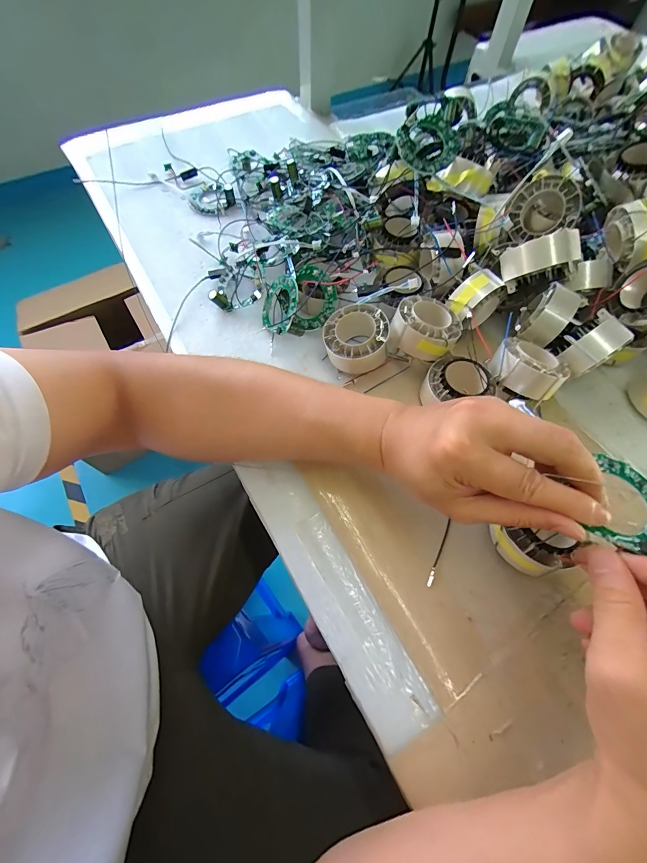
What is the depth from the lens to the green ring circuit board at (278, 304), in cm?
38.1
